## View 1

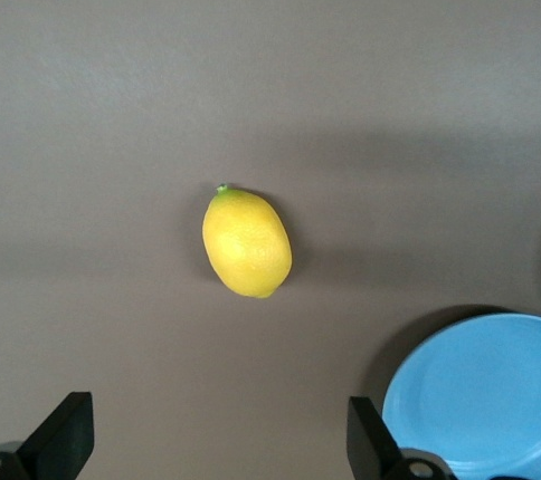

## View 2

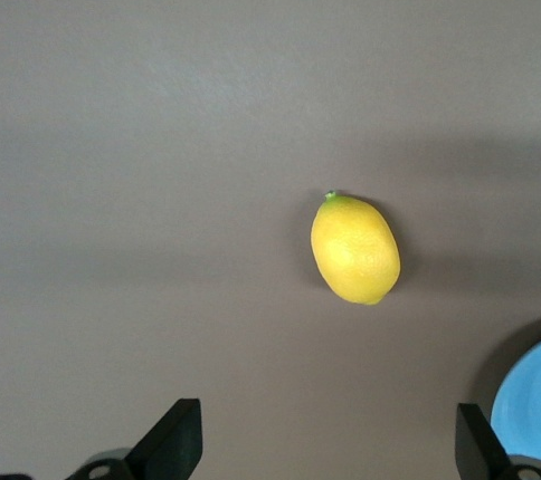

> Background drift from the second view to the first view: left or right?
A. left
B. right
A.
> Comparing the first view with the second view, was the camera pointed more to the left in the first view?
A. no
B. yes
A.
